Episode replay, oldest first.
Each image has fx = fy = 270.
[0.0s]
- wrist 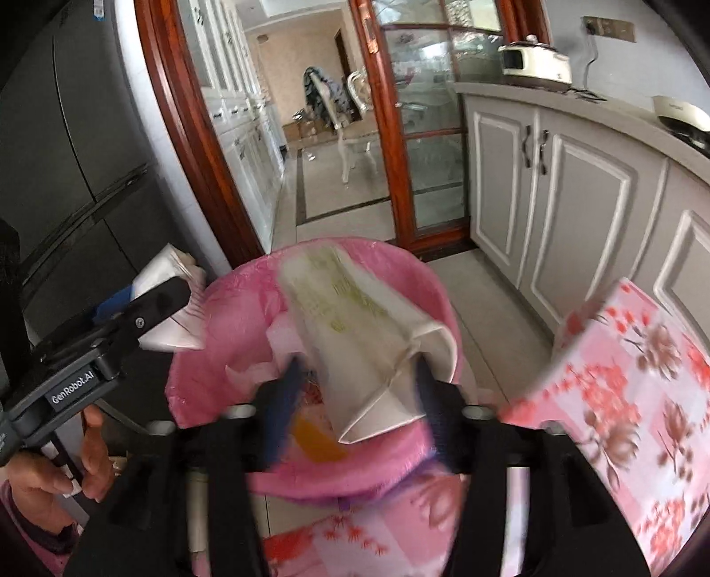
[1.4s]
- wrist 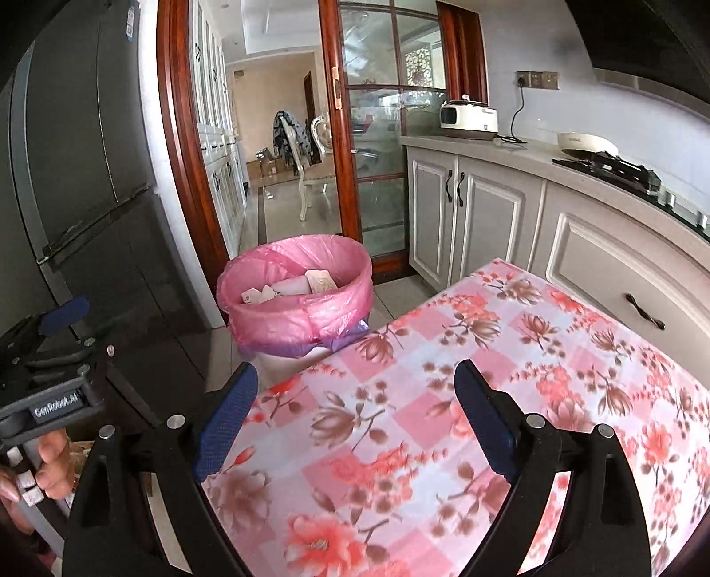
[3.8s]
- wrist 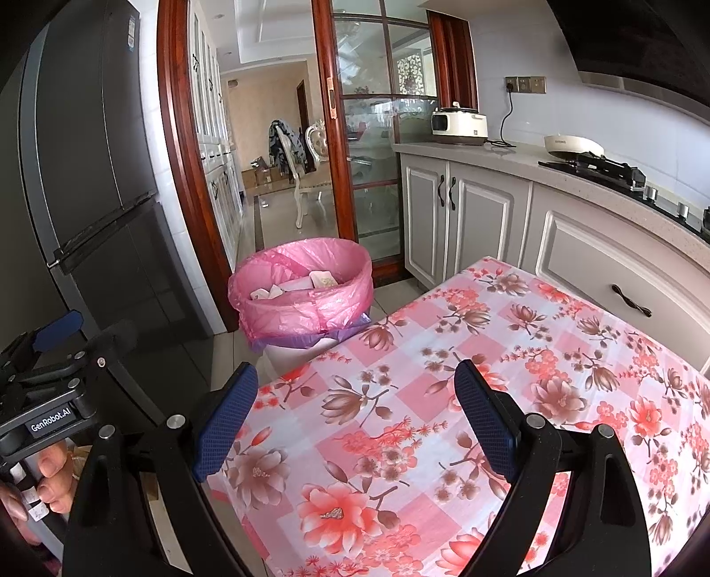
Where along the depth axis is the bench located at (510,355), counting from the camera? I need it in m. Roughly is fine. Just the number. 0.33
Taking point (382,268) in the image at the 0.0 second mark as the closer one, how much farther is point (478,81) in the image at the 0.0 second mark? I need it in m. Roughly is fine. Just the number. 0.58
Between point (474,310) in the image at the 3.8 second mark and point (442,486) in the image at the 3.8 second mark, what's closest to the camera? point (442,486) in the image at the 3.8 second mark
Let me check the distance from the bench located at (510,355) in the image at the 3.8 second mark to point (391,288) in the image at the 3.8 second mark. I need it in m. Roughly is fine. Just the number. 1.25
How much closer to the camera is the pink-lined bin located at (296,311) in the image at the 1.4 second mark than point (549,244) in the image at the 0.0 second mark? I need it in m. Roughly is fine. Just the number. 0.33
